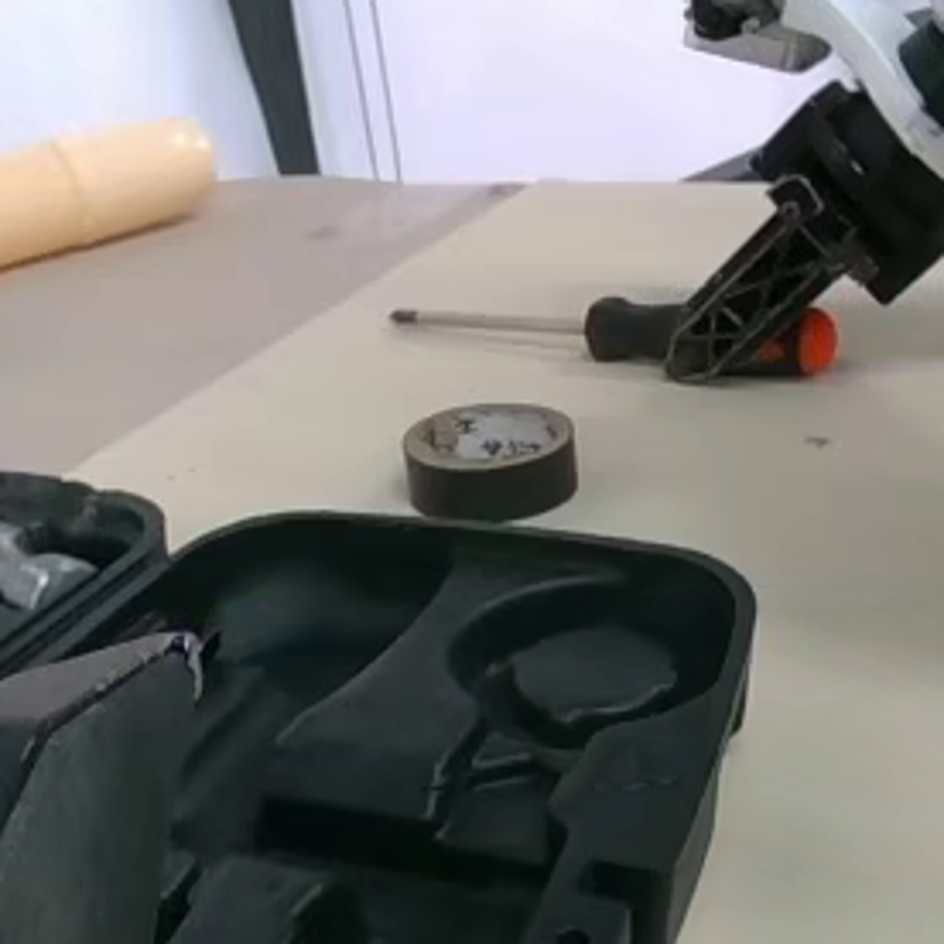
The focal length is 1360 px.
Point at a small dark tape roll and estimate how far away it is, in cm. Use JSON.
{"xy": [490, 463], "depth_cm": 37.2}
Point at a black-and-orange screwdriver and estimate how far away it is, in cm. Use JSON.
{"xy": [627, 333], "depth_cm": 46.0}
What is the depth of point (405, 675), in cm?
26.6
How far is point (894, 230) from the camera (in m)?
0.408
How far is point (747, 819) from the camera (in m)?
0.250
